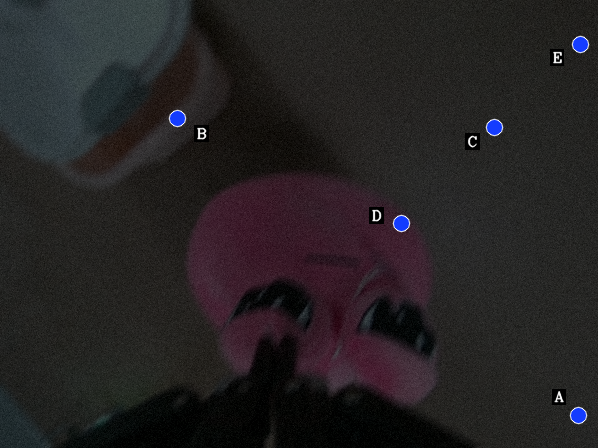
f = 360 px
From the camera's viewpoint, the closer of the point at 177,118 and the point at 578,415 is the point at 177,118.
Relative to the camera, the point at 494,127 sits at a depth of 47 cm.
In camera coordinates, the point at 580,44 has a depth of 44 cm.
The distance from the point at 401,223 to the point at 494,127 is 34 cm.
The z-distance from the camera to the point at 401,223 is 22 cm.
